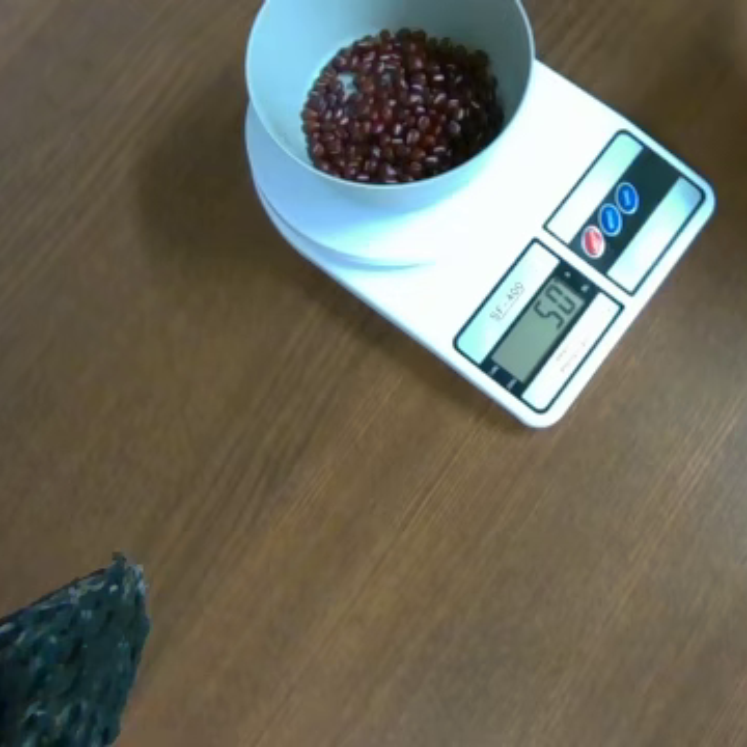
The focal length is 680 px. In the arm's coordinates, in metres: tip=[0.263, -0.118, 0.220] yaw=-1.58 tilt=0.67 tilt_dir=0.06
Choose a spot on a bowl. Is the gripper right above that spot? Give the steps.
Bowl: at (306, 30)
Where the gripper would land: (492, 550)
Error right in the image ≈ -0.083 m
Error up in the image ≈ 0.231 m
Image right, in the arm's axes = (cos(yaw), sin(yaw)) = (cos(-1.58), sin(-1.58)) = (-0.009, -1.000)
Image up, in the arm's axes = (-sin(yaw), cos(yaw)) = (1.000, -0.009)
Move = error right * image right + error up * image up = -0.083 * (-0.009, -1.000) + 0.231 * (1.000, -0.009) = (0.232, 0.081) m
Goal = tip + move = (0.263, -0.118) + (0.232, 0.081) = (0.495, -0.037) m
Length of the move = sqrt(0.232^2 + 0.081^2) = 0.246 m
Lined up (within 0.02 m)? 0.246 >= 0.02, so no
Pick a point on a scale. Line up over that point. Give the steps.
Scale: at (513, 272)
Where the gripper would land: (492, 550)
Error right in the image ≈ 0.011 m
Error up in the image ≈ 0.130 m
Image right, in the arm's axes = (cos(yaw), sin(yaw)) = (cos(-1.58), sin(-1.58)) = (-0.009, -1.000)
Image up, in the arm's axes = (-sin(yaw), cos(yaw)) = (1.000, -0.009)
Move = error right * image right + error up * image up = 0.011 * (-0.009, -1.000) + 0.130 * (1.000, -0.009) = (0.130, -0.012) m
Goal = tip + move = (0.263, -0.118) + (0.130, -0.012) = (0.393, -0.130) m
Length of the move = sqrt(0.130^2 + (-0.012)^2) = 0.131 m
Lined up before moving (within 0.02 m)? 0.131 >= 0.02, so no
